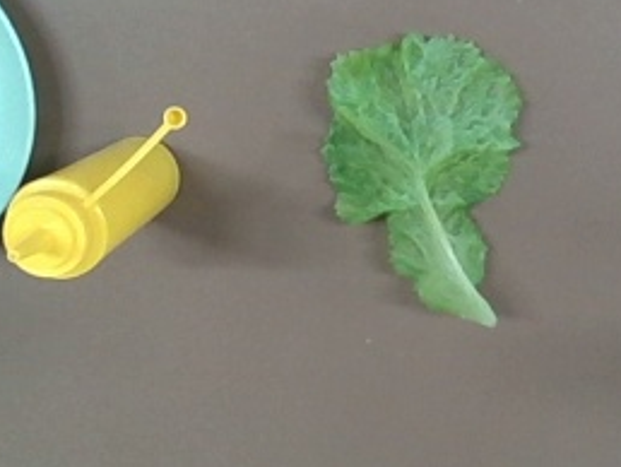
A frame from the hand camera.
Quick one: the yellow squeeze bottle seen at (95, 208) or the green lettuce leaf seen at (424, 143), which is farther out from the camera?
the green lettuce leaf
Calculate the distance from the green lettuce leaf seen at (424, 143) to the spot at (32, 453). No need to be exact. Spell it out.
thirty-two centimetres
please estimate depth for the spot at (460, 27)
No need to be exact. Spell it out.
fifty-two centimetres
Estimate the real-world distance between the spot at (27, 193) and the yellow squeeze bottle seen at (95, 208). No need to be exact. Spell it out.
three centimetres
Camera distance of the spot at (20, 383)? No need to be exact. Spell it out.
sixty-one centimetres
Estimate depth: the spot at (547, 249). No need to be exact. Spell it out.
fifty-five centimetres
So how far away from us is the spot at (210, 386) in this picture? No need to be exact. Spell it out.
sixty centimetres
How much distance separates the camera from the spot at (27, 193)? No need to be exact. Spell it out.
forty-three centimetres
